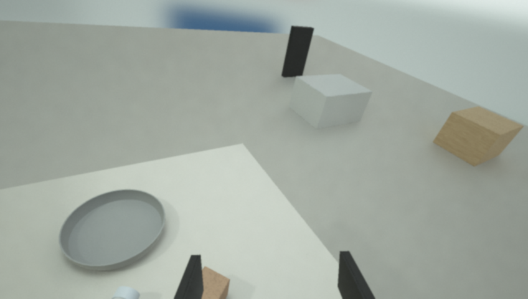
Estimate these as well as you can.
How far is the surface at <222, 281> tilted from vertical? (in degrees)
about 90°
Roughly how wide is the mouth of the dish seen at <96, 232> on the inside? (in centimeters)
about 14.4 centimeters
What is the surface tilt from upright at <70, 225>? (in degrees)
about 16°
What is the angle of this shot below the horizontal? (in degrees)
about 35°
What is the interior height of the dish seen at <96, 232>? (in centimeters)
about 2.0 centimeters
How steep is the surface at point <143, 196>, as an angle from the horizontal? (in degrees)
about 76°
